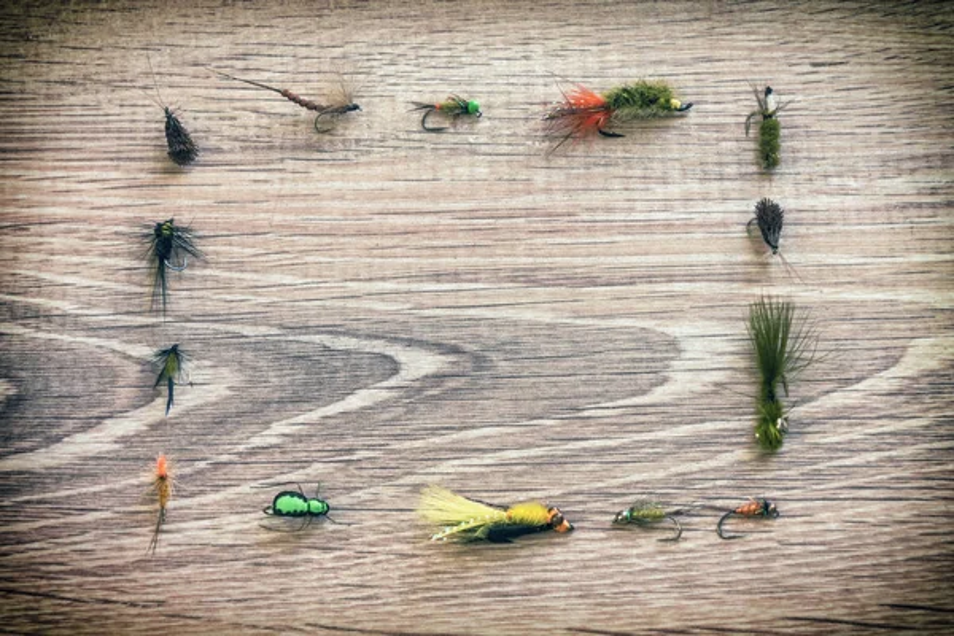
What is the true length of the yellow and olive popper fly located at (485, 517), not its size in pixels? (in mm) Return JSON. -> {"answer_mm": 40}
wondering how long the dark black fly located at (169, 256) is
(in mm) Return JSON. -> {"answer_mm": 24}
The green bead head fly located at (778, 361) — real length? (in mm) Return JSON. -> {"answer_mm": 40}
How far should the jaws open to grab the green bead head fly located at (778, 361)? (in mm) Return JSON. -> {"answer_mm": 15}
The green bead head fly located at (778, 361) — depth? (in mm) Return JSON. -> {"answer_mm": 312}
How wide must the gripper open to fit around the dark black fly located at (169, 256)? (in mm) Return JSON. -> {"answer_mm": 14}
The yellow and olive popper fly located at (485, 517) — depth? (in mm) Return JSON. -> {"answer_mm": 307}
